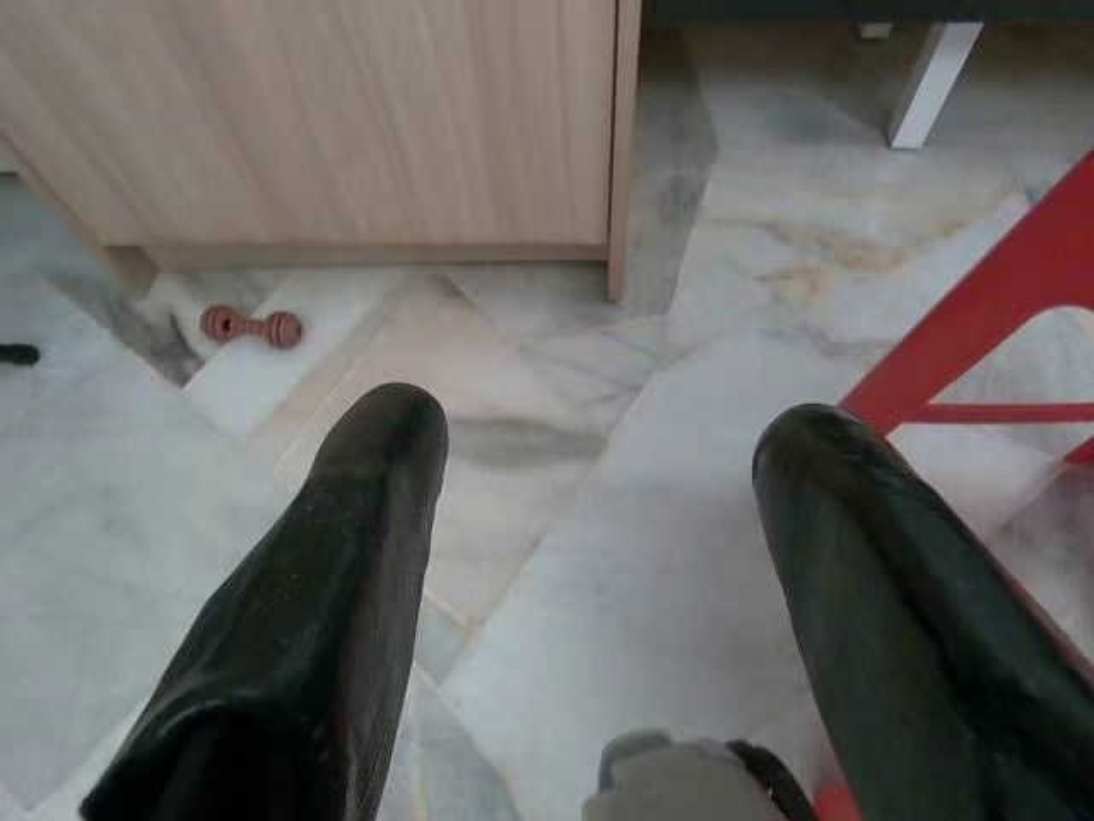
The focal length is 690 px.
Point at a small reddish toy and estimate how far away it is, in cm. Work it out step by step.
Pixel: (223, 324)
Opposite edges: (200, 322), (301, 331)
Span in the image = √((301 − 200)² + (331 − 322)²) = 101 px
Actual span ≈ 11.9 cm
Distance from the camera = focal length × actual span / span in the image = 690 × 11.9 / 101 = 81.3 cm
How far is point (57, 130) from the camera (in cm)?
63.4
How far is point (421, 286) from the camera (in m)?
0.835
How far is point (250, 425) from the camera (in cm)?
74.5
